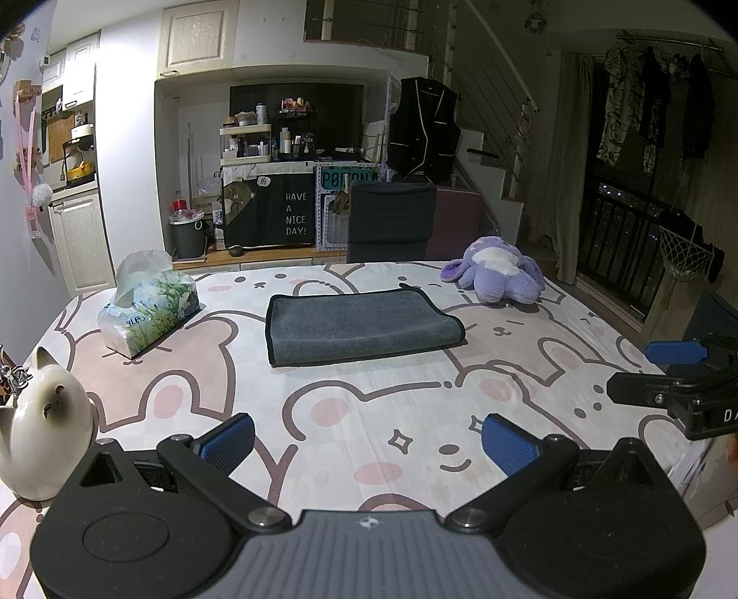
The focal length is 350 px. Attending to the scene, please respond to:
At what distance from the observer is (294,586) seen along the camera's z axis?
0.138ft

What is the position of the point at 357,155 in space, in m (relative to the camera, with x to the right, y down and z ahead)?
(-0.075, -1.309, 2.260)

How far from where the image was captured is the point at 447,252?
218.7cm

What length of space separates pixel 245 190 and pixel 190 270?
0.65 meters

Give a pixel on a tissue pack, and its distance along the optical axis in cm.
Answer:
[148, 314], 45.8 cm

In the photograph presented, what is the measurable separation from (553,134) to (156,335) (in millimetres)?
3406

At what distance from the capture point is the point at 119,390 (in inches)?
15.52

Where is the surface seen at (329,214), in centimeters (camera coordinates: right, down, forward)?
(-25.2, -79.5, 215.4)

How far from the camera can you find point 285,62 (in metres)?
1.49

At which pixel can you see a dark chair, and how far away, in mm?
(389, 221), 1381 mm

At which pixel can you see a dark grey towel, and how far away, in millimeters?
(360, 326), 551 millimeters

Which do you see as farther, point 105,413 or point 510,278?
point 510,278

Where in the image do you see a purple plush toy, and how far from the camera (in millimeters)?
[495,276], 654 millimeters

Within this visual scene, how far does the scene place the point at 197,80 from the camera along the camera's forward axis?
1.57 m

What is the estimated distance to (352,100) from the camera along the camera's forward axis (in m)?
2.10

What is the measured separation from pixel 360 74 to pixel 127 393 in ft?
7.55

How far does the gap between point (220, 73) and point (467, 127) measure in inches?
66.06

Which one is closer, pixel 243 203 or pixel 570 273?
pixel 243 203

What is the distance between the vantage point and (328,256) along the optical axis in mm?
2280

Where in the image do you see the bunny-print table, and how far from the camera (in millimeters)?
(369,406), 421 millimeters

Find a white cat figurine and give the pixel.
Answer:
(47, 429)

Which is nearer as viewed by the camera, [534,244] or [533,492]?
[533,492]

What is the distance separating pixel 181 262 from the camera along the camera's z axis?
81.05 inches
